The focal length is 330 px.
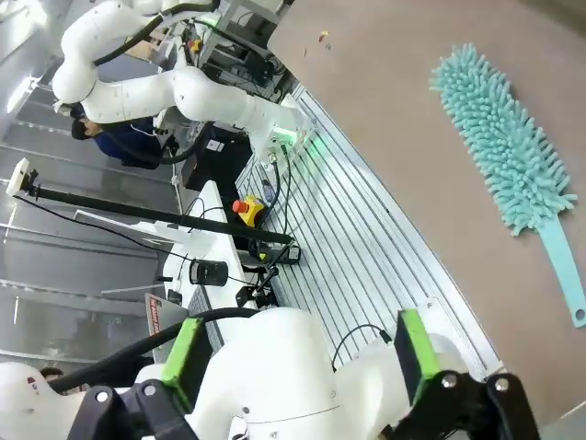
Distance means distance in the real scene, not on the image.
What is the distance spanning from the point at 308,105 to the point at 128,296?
3.203 m

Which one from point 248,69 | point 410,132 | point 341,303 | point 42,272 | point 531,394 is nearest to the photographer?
point 531,394

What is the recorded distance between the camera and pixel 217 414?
12.48 inches

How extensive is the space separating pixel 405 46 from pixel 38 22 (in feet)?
20.884

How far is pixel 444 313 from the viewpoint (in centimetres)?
55.7

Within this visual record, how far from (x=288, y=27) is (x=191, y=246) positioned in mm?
773

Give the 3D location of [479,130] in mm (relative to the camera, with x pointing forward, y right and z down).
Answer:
(402, 259, -126)

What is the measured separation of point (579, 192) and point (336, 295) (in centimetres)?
58.4

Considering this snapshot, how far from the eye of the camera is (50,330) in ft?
8.306

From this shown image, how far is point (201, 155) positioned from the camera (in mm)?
2287

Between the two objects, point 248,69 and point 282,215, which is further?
point 248,69

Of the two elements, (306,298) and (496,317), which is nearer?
(496,317)

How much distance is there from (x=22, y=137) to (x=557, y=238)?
520.9 centimetres

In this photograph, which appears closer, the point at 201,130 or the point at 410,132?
the point at 410,132

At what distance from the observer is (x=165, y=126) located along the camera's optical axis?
247.8 cm

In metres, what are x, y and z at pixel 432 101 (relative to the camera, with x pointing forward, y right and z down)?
(0.498, 0.232, -0.198)

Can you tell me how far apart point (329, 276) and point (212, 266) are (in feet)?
1.242

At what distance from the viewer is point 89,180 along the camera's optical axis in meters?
3.772

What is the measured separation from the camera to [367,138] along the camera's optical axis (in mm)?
604

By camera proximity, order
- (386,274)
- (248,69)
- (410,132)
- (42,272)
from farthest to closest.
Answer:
(42,272)
(248,69)
(386,274)
(410,132)

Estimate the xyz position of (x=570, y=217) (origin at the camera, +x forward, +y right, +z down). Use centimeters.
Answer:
(30.8, 34.2, -0.5)

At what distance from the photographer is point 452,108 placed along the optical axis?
17.58 inches

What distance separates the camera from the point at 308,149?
0.965 m
